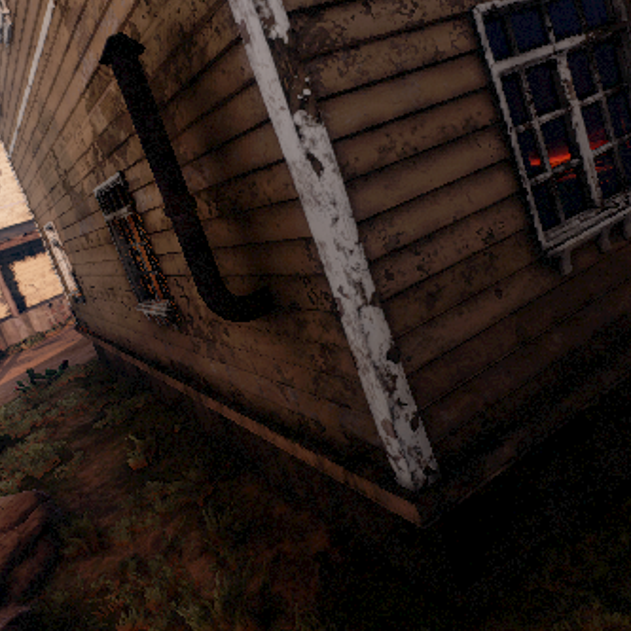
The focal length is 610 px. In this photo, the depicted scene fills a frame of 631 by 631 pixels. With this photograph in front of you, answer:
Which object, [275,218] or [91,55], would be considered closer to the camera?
[275,218]

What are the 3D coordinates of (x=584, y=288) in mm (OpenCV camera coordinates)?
(1697, -188, 3965)

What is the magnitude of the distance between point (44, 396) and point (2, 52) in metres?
6.90

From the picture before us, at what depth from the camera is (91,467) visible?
26.5ft

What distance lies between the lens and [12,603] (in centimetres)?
552

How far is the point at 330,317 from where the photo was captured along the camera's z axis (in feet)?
11.1

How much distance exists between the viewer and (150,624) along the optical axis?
4707mm

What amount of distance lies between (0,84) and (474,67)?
362 inches

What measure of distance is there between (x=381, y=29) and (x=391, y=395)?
1.90 metres

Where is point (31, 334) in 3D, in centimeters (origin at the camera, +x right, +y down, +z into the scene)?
(-1050, 63, 2182)

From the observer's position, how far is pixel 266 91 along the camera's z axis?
2.89 meters

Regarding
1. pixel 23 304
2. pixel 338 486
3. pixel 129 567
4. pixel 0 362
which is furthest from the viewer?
pixel 23 304

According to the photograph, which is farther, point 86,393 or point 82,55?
point 86,393

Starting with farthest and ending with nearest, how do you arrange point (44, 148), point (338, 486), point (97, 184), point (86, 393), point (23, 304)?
point (23, 304)
point (86, 393)
point (44, 148)
point (97, 184)
point (338, 486)

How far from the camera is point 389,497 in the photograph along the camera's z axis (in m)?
3.46

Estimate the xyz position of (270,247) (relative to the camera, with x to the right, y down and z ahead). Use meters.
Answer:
(-0.29, -0.43, 3.66)

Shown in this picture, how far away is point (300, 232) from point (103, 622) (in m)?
3.68

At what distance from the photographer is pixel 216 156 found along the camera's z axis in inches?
147

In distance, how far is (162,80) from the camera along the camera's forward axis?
13.0ft

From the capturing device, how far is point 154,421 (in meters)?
8.54

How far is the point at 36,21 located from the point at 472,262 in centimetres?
546

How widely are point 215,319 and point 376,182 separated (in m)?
2.38

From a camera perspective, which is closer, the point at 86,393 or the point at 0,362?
the point at 86,393
